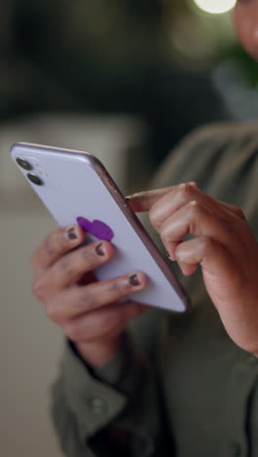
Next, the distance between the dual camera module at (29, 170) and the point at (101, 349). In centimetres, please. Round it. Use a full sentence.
As the crow flies, the dual camera module at (29, 170) to the point at (101, 349) is 18 cm.

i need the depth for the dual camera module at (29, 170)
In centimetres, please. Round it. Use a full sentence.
From where the picture was taken, the dual camera module at (29, 170) is about 54 cm away.

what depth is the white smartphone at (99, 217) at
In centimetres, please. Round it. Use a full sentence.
In this image, the depth of the white smartphone at (99, 217) is roughly 53 cm.

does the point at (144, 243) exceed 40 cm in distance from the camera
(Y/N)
Y

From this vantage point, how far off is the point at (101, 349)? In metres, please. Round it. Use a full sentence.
The estimated depth of the point at (101, 349) from the camera is 0.66 m.

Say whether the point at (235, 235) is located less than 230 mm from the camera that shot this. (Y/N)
N

